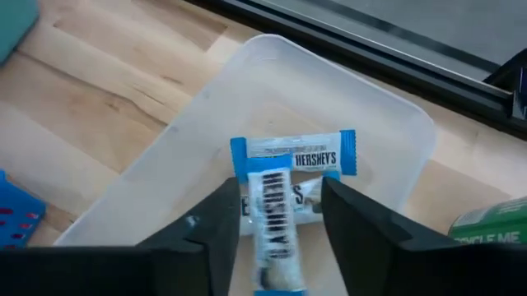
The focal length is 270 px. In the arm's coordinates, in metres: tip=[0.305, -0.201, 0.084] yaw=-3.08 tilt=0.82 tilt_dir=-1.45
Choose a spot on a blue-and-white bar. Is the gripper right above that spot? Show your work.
Blue-and-white bar: pixel (274, 222)
Where the gripper would land: (285, 220)
Error right in the picture ≈ -0.007 m
Error up in the picture ≈ -0.001 m
Picture right, in the arm's axes = (cos(yaw), sin(yaw)) = (cos(-3.08), sin(-3.08)) = (-0.998, -0.062)
Picture up, in the arm's axes = (-sin(yaw), cos(yaw)) = (0.062, -0.998)
Move = error right × picture right + error up × picture up = -0.007 × (-0.998, -0.062) + (-0.001) × (0.062, -0.998) = (0.007, 0.001) m
New position = tip + move = (0.305, -0.201) + (0.007, 0.001) = (0.312, -0.200) m
Distance to move = √(0.007² + 0.001²) = 0.007 m
Lined up (within 0.02 m)? 0.007 < 0.02, so yes
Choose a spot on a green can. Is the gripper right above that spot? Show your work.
Green can: pixel (494, 224)
Where the gripper would land: (285, 220)
Error right in the picture ≈ 0.110 m
Error up in the picture ≈ -0.006 m
Picture right, in the arm's axes = (cos(yaw), sin(yaw)) = (cos(-3.08), sin(-3.08)) = (-0.998, -0.062)
Picture up, in the arm's axes = (-sin(yaw), cos(yaw)) = (0.062, -0.998)
Move = error right × picture right + error up × picture up = 0.110 × (-0.998, -0.062) + (-0.006) × (0.062, -0.998) = (-0.110, -0.001) m
New position = tip + move = (0.305, -0.201) + (-0.110, -0.001) = (0.195, -0.202) m
Distance to move = √((-0.110)² + (-0.001)²) = 0.110 m
Lined up (within 0.02 m)? 0.110 ≥ 0.02, so no
